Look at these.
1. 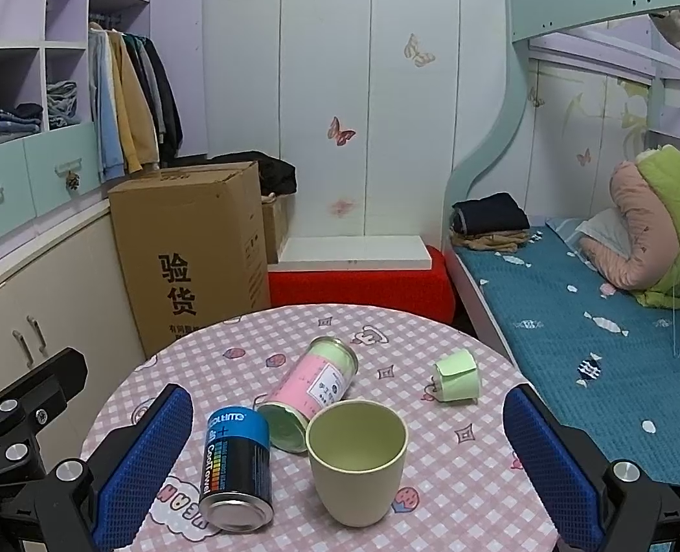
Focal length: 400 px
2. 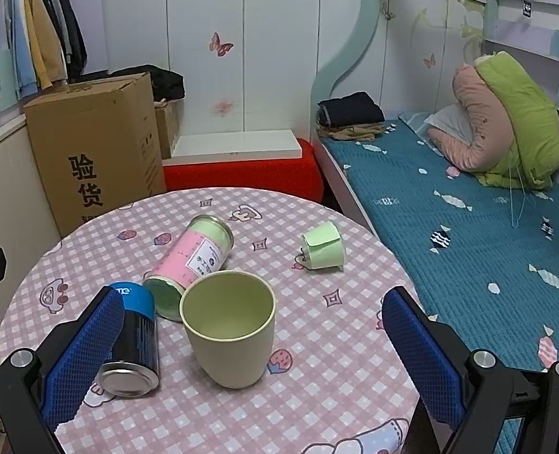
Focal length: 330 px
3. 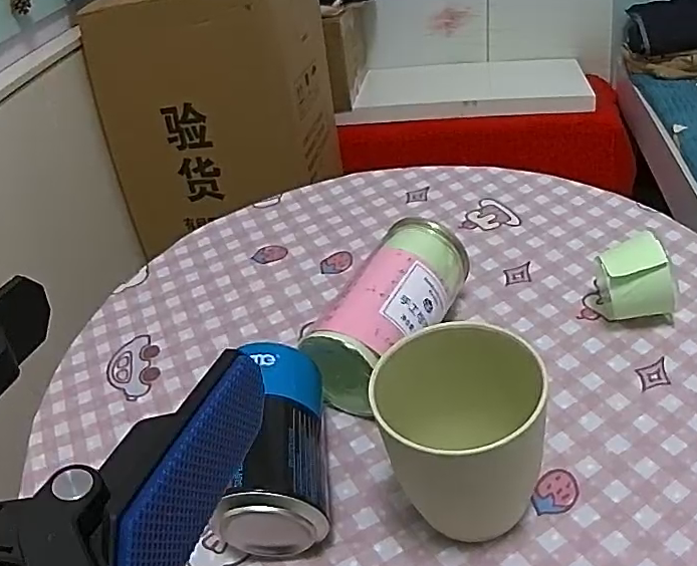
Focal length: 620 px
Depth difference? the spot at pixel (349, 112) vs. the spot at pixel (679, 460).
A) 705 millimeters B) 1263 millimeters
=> B
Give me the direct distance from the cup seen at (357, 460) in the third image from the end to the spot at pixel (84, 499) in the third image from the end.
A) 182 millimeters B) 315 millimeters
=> B
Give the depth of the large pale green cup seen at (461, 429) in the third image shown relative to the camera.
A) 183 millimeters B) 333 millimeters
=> B
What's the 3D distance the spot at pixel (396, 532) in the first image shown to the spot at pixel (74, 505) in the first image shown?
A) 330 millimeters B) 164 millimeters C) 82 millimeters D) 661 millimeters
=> A
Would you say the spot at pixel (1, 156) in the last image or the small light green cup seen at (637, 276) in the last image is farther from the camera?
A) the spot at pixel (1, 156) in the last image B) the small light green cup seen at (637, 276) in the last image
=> A
